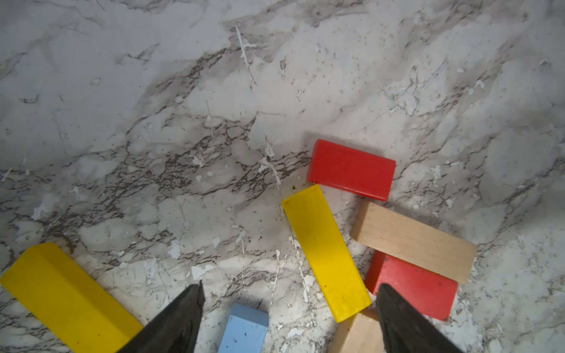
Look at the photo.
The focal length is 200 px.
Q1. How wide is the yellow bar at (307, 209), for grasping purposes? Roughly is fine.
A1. 29 mm.

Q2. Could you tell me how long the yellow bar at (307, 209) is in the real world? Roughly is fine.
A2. 92 mm.

